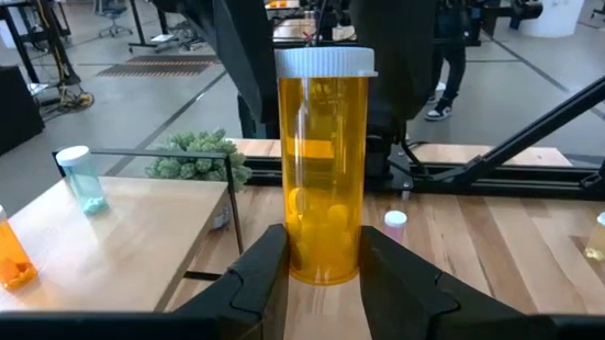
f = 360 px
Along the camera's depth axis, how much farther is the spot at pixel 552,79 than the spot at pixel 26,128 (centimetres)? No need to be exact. My estimate is 57 cm.
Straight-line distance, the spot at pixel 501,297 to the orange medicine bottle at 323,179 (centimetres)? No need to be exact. ~41 cm
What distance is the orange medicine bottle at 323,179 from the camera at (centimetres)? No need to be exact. Somewhere near 9 cm.
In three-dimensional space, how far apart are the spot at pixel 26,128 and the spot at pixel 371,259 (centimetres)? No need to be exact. 370 cm
